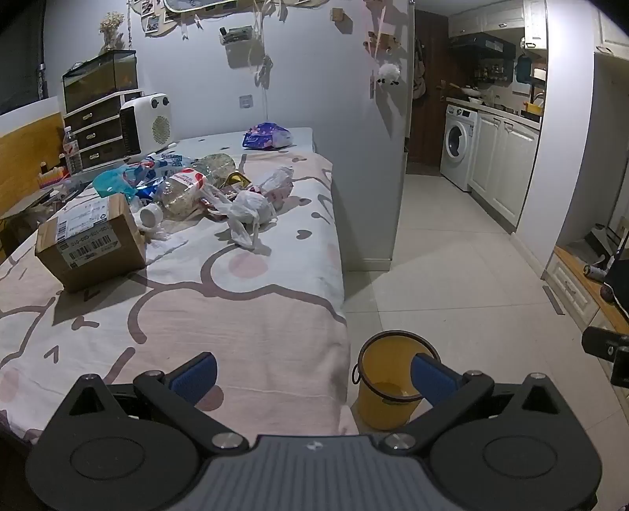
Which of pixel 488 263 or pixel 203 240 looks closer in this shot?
pixel 203 240

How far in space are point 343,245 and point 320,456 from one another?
56.73 inches

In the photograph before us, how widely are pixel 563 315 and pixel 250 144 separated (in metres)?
1.771

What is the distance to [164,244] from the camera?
1.158 ft

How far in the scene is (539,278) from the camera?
1479mm

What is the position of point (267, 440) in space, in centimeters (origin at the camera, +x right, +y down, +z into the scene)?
(-1.0, 3.5, 6.0)

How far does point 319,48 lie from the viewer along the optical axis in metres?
0.870

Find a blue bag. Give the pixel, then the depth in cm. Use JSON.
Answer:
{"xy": [114, 182], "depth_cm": 39.3}

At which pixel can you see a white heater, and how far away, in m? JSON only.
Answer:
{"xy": [148, 122], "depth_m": 0.777}

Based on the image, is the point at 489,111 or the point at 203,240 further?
the point at 489,111

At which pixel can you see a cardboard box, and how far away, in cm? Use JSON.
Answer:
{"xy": [92, 239], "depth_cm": 25.2}

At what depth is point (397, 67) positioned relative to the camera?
0.870 metres

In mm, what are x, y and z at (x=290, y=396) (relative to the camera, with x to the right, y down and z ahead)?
(-15, 75, 191)

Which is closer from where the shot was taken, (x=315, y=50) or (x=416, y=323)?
(x=315, y=50)

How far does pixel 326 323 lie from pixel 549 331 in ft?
4.994

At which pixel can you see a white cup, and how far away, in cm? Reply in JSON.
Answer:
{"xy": [150, 216], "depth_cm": 35.3}

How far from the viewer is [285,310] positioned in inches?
10.16

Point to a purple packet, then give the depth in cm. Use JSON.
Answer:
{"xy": [267, 135], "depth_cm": 73.1}

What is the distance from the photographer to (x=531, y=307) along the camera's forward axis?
1285 millimetres

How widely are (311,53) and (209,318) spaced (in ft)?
3.746

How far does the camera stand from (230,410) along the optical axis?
0.600ft

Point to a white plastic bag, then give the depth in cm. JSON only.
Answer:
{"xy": [252, 210], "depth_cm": 36.0}

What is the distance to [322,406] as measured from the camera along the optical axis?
18.5 centimetres
